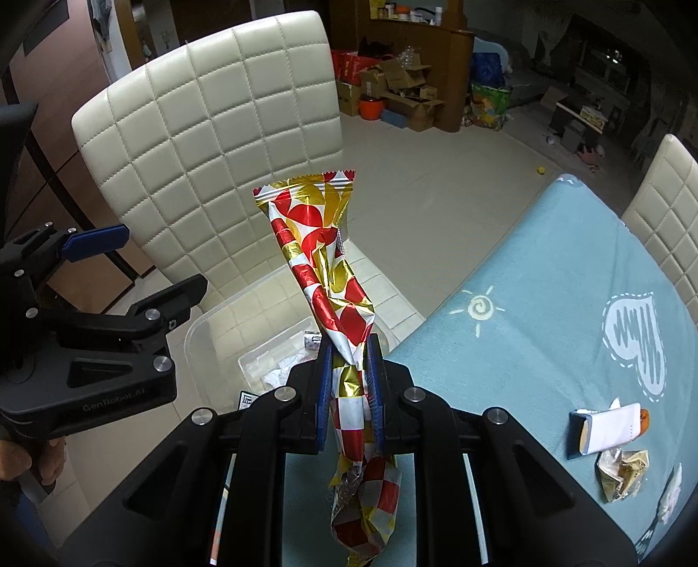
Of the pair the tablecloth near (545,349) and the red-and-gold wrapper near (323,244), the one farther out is the tablecloth.
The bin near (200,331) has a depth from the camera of 14 in.
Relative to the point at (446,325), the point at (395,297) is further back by 14 in.
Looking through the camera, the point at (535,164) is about 63 in away.
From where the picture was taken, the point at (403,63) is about 56 in away.
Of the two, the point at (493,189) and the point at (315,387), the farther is the point at (493,189).
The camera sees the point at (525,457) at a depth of 2 in.
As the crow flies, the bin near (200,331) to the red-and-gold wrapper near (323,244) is 13 in.
